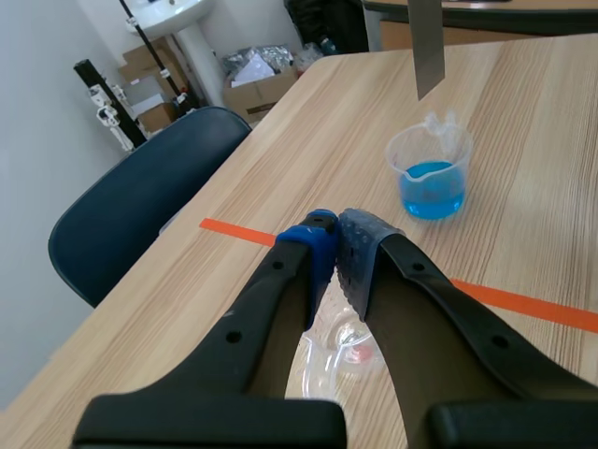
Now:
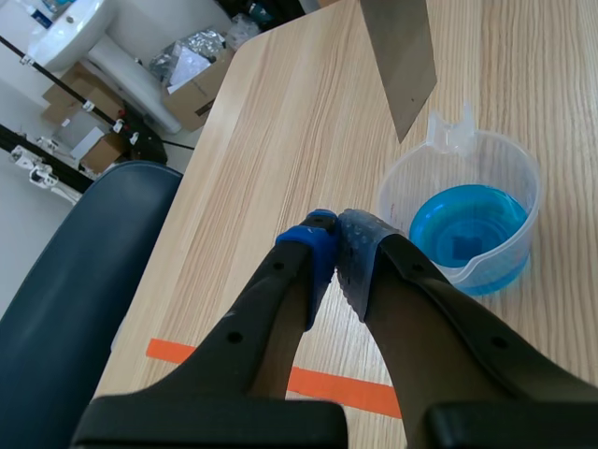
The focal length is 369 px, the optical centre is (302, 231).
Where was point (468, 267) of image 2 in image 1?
[422, 176]
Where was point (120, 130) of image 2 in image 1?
[181, 102]
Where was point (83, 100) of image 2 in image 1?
[162, 67]
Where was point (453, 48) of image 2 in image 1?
[462, 96]
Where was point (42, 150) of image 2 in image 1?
[114, 95]
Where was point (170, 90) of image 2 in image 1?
[233, 84]
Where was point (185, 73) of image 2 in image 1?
[250, 75]
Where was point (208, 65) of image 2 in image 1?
[272, 75]
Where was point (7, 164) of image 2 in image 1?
[81, 97]
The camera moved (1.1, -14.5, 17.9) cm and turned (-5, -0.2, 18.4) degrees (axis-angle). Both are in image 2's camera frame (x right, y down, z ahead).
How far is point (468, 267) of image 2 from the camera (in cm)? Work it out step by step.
Same point in image 1: (422, 176)
Lens distortion: small
Corrected for the turn = (422, 176) rotated by (5, 0.2, -18.4) degrees = (397, 107)
Parallax in y = 107 − 267 = -160 px
Pixels from centre = 107 − 231 = -124 px
Depth = (focal length × move down − pixels from centre × move ahead) / parallax = (369 × (-14.5) − (-124) × 17.9) / (-160) = (-5350.5 − (-2219.6)) / (-160) = -3130.9 / (-160) = 19.6 cm
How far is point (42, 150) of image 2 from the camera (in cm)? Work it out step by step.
Same point in image 1: (114, 95)
Lens distortion: small
Corrected for the turn = (114, 95) rotated by (5, 0.2, -18.4) degrees = (71, 127)
Parallax in x = 71 − 42 = 29 px
Pixels from centre = 71 − 302 = -231 px
Depth = (focal length × move right − pixels from centre × move ahead) / parallax = (369 × 1.1 − (-231) × 17.9) / 29 = (405.9 − (-4134.9)) / 29 = 4540.8 / 29 = 156.6 cm
